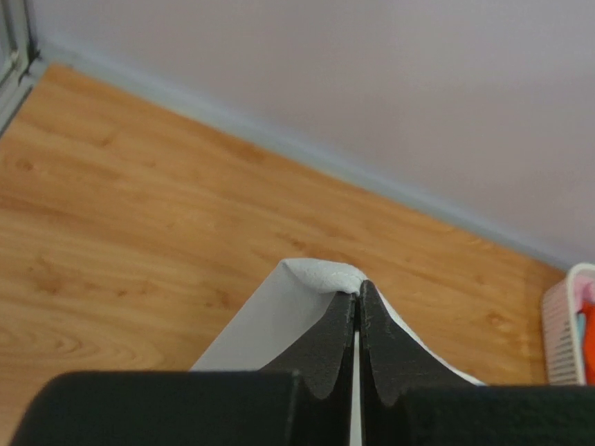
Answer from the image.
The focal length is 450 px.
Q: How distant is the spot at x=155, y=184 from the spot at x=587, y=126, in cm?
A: ~58.3 cm
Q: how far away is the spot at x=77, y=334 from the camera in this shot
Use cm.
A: It's 50.3 cm away.
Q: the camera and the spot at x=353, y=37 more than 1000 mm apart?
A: No
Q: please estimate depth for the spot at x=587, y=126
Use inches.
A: The depth is 22.4 in.
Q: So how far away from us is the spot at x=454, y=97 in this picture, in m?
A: Estimated at 0.575 m.
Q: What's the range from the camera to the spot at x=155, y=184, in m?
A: It's roughly 0.605 m from the lens.
